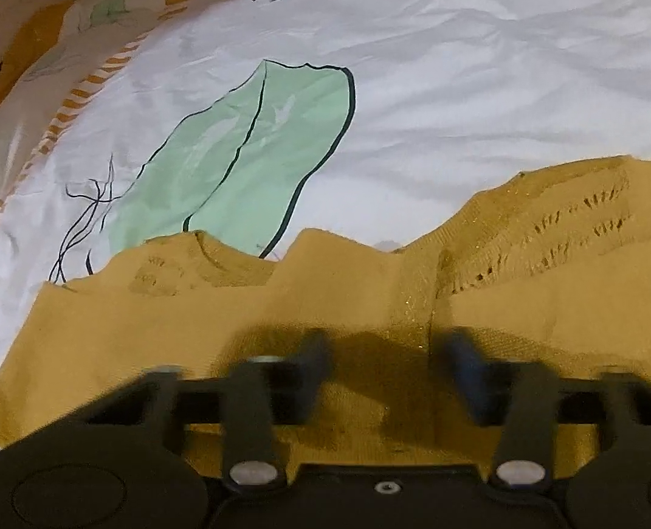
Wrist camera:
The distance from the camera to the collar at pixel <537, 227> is 154 mm.
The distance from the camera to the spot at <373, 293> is 152 mm.
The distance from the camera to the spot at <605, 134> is 168 mm.
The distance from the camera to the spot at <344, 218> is 207 mm.
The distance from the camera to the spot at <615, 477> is 48 mm.
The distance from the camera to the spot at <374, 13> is 358 mm.
